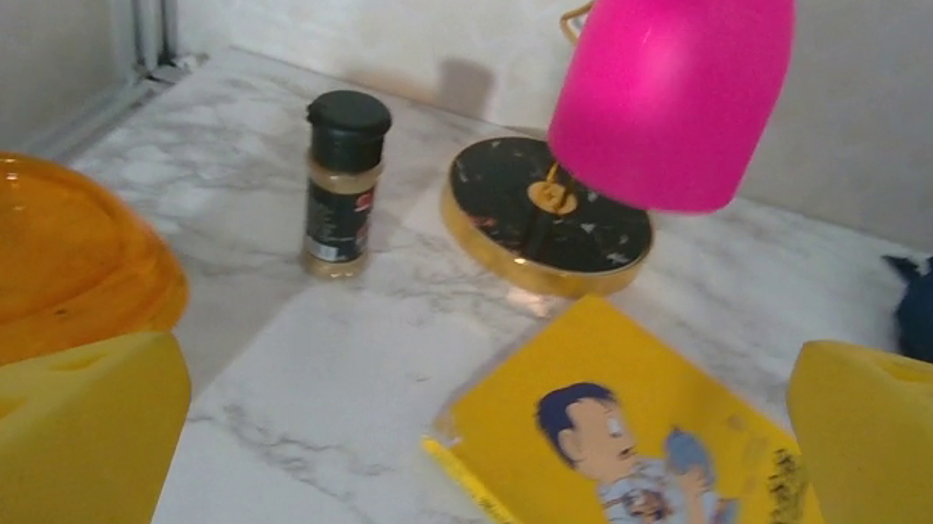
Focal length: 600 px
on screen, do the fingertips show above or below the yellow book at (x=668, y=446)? In the image, the fingertips are above the yellow book at (x=668, y=446).
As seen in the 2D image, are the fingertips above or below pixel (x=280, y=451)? The fingertips appear above pixel (x=280, y=451) in the 2D image.
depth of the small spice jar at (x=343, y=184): Depth: 30.1 centimetres.
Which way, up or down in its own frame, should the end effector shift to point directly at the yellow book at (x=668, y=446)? It's down in the gripper's frame.
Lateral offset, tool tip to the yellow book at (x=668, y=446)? Looks like 8.8 centimetres to the right.
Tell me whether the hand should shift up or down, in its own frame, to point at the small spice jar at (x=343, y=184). Go down.
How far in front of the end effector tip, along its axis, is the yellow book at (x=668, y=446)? 12.4 centimetres more.
